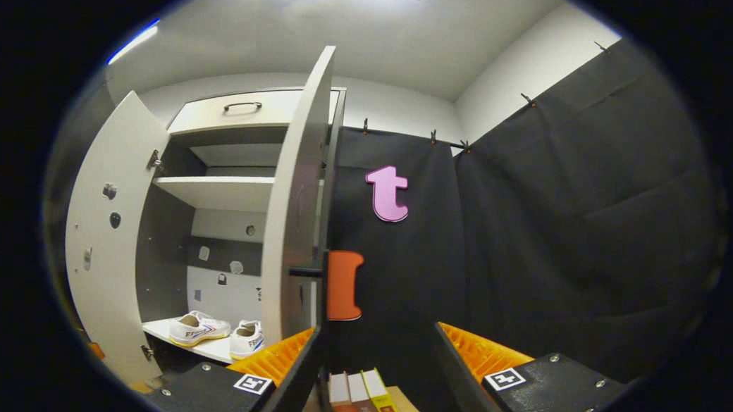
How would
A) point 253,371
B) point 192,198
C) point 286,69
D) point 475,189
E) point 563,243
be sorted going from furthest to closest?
point 286,69 → point 475,189 → point 192,198 → point 563,243 → point 253,371

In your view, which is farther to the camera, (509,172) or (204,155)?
(509,172)

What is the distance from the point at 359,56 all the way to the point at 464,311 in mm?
2163

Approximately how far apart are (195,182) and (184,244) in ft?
1.063

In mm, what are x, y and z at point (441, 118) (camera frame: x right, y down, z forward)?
(658, -898, 1797)

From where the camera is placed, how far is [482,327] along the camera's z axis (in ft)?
2.183

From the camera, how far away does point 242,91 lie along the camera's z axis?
1.773ft

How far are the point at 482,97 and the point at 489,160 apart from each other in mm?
1072

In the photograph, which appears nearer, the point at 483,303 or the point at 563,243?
the point at 563,243

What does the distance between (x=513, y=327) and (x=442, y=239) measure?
0.509 metres

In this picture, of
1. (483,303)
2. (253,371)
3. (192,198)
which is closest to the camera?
(253,371)

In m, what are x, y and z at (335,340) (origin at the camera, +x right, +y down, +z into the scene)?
(-0.124, 0.581, 0.713)

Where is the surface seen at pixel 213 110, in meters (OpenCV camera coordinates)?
(-0.458, -0.334, 0.497)

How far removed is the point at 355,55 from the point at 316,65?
5.756 ft

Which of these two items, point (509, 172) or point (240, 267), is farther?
point (509, 172)

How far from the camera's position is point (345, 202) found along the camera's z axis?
954mm

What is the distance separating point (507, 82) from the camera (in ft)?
3.794

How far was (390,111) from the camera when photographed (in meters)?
1.688

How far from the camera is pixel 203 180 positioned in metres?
0.455

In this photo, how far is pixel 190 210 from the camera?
0.633 m

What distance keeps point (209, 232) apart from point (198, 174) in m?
0.253

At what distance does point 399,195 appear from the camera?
3.288ft

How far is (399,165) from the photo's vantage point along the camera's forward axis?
1064 millimetres
